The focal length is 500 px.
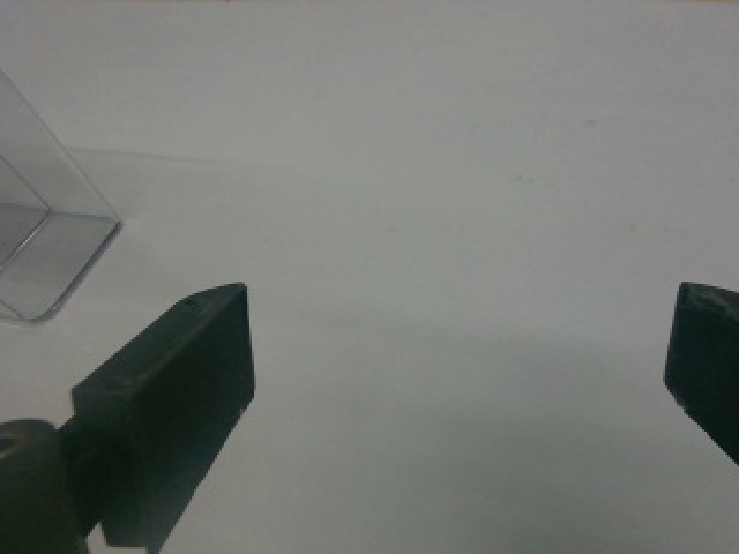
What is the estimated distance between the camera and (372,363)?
174mm

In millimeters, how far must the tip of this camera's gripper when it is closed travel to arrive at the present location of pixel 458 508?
67

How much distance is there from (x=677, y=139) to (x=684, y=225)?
52 mm

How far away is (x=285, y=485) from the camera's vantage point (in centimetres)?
15.5

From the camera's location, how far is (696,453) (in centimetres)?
13.6

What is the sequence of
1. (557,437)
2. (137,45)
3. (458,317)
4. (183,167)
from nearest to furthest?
(557,437)
(458,317)
(183,167)
(137,45)

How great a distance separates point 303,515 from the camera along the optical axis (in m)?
0.15

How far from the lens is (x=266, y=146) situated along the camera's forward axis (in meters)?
0.26

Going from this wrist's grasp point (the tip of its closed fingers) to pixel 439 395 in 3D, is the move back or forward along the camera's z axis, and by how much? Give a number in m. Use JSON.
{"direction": "forward", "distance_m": 0.051}

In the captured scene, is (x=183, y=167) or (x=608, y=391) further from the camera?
(x=183, y=167)

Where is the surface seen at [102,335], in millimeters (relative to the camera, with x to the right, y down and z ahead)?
(-104, 23, 205)

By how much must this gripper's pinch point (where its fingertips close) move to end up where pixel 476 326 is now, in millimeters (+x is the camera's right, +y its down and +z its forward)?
(19, 11, 64)

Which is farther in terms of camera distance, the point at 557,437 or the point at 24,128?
the point at 24,128

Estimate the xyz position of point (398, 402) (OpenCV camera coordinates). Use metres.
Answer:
(0.010, 0.041, 0.163)

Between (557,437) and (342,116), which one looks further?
(342,116)

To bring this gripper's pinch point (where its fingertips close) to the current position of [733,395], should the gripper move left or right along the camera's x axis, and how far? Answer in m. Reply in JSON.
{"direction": "right", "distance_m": 0.038}

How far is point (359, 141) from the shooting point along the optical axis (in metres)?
0.25

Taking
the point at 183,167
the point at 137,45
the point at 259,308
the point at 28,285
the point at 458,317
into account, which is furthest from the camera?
the point at 137,45

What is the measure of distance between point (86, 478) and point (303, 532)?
0.317 feet

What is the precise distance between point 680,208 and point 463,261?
8.9cm

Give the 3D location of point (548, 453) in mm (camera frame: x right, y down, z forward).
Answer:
(53, 52, 144)

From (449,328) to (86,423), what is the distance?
0.13 m

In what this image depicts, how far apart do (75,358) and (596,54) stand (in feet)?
0.94

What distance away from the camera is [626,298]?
169 mm

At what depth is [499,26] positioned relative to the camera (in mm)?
293

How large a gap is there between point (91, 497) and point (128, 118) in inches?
11.32

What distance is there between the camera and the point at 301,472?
156 mm
